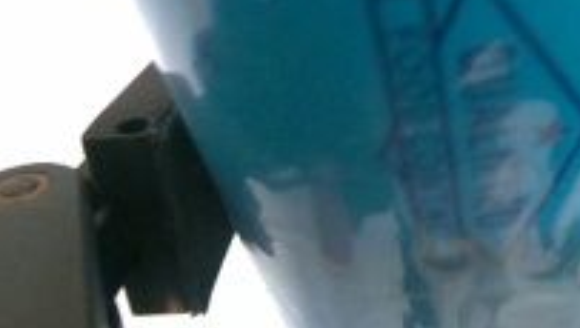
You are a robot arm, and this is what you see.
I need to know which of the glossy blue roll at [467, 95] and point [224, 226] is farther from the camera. point [224, 226]
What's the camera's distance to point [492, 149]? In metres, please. about 0.058 m
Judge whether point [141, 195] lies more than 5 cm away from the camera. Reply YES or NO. YES
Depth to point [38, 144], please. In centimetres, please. about 21.9 cm
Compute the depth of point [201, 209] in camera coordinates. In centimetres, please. about 8.9 cm
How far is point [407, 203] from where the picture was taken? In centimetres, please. about 6.4 cm
